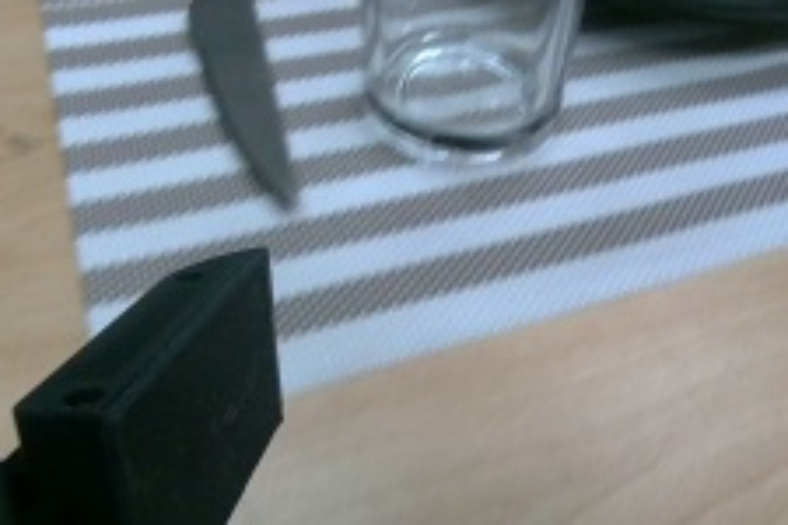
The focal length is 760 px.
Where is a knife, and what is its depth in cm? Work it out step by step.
Pixel: (236, 50)
Endpoints: (189, 42), (257, 25)
Apparent size = √((257 − 189)² + (42 − 25)²) = 70 px
True size ≈ 2.1 cm
Distance from the camera = focal length × true size ÷ apparent size = 760 × 2.1 ÷ 70 = 22.8 cm
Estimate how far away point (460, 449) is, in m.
0.160
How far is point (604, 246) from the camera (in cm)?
20.0
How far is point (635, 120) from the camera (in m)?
0.234
